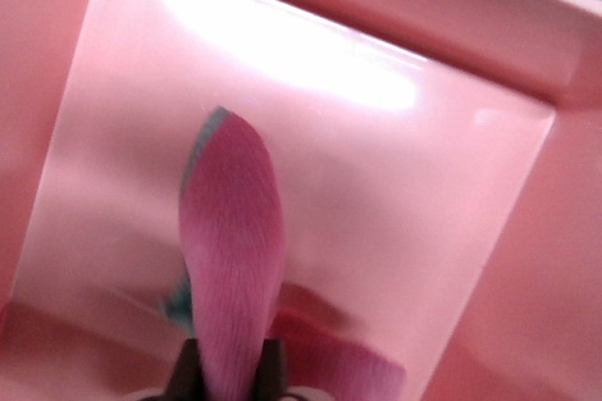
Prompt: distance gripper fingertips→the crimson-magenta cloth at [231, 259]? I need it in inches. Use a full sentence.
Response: From the end effector fingertips to the crimson-magenta cloth at [231, 259] it is 1.6 inches.

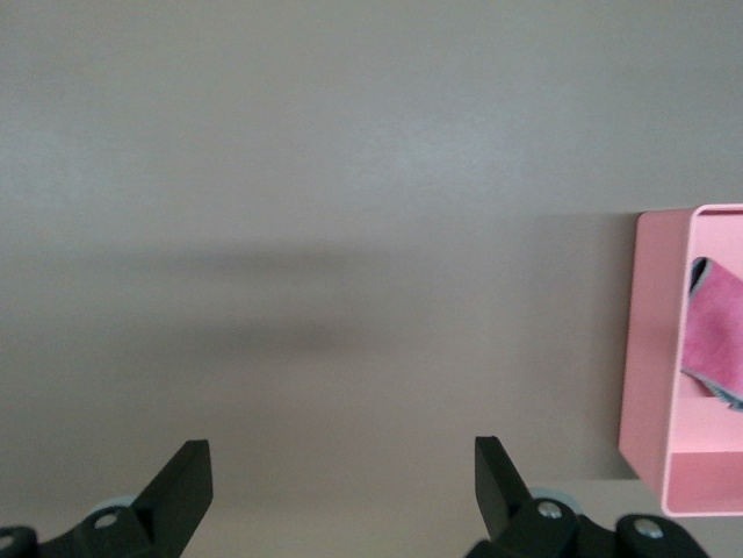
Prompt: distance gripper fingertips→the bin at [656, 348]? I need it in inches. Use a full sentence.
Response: From the end effector fingertips to the bin at [656, 348] it is 17.2 inches.

